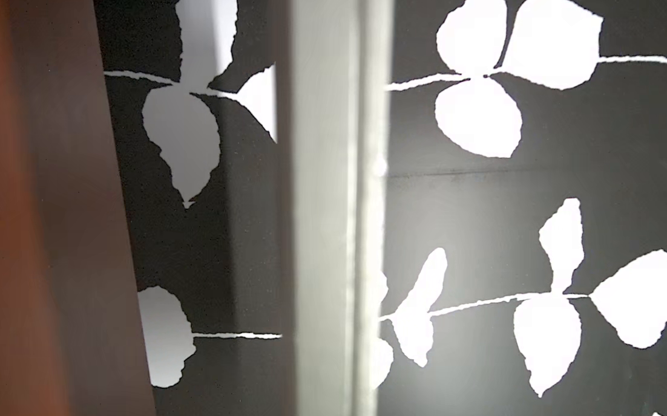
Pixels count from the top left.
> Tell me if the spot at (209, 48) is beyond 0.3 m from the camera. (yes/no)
Yes.
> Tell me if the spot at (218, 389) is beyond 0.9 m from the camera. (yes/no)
No.
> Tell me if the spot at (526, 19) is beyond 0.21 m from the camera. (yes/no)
Yes.
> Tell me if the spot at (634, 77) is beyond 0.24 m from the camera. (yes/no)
Yes.
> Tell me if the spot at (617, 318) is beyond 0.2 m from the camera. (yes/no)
Yes.
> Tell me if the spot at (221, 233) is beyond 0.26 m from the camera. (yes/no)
Yes.
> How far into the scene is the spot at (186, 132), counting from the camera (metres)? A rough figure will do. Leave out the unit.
0.36
